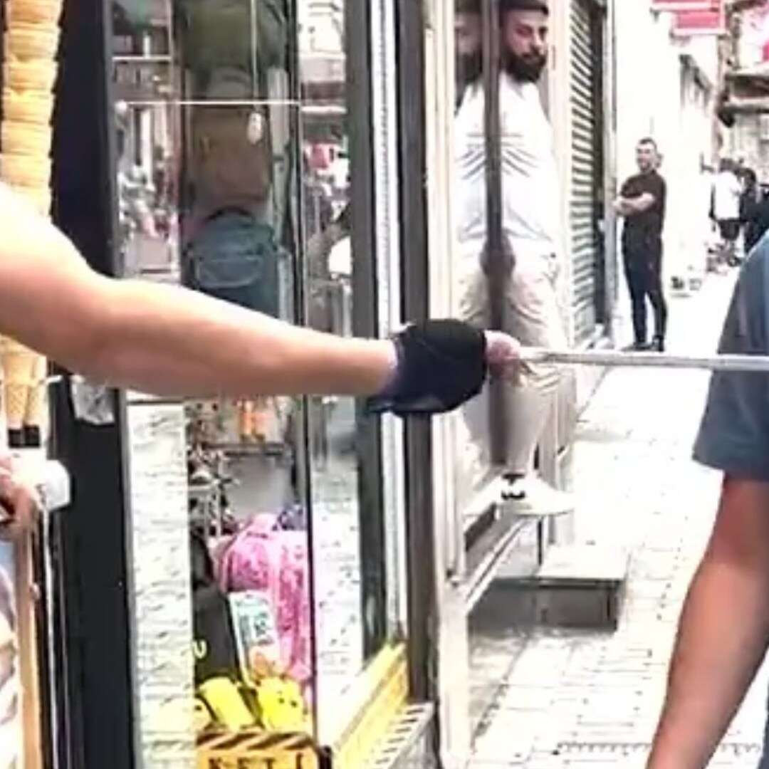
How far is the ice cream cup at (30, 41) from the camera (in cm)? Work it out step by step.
Endpoints: (0, 43), (59, 43)
True size ~ 7.4 cm
Size in the image = 59 - 0 = 59 px
Focal length ~ 2280 px
Distance from the camera = focal length * true size / size in the image = 2280 * 7.4 / 59 = 286.0 cm
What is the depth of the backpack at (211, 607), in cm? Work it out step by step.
Endpoints: (195, 530), (201, 682)
True size ~ 30.5 cm
Size in the image = sqrt((201 - 195)**2 + (682 - 530)**2) = 152 px
Distance from the camera = focal length * true size / size in the image = 2280 * 30.5 / 152 = 457.5 cm
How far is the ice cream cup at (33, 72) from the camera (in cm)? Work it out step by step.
Endpoints: (3, 73), (57, 73)
True size ~ 6.7 cm
Size in the image = 57 - 3 = 54 px
Distance from the camera = focal length * true size / size in the image = 2280 * 6.7 / 54 = 282.9 cm
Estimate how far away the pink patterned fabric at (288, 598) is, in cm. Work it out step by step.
Endpoints: (277, 516), (284, 669)
True size ~ 32.3 cm
Size in the image = sqrt((284 - 277)**2 + (669 - 516)**2) = 153 px
Distance from the camera = focal length * true size / size in the image = 2280 * 32.3 / 153 = 481.3 cm
